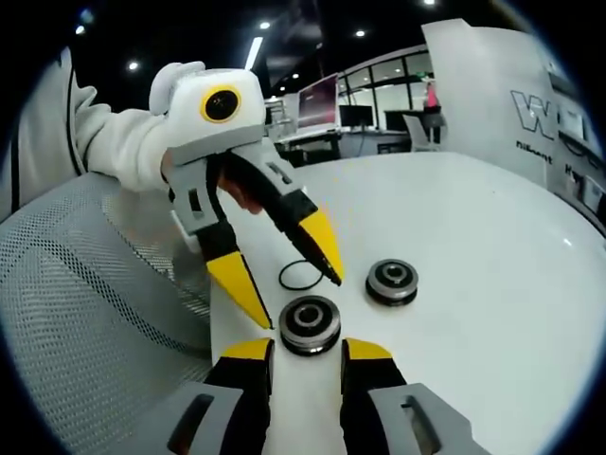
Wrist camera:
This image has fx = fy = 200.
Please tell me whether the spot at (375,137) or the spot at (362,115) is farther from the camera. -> The spot at (362,115)
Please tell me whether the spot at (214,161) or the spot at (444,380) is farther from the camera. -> The spot at (214,161)
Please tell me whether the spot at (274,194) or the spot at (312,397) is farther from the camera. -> The spot at (274,194)
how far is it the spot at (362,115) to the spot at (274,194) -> Around 2683 mm
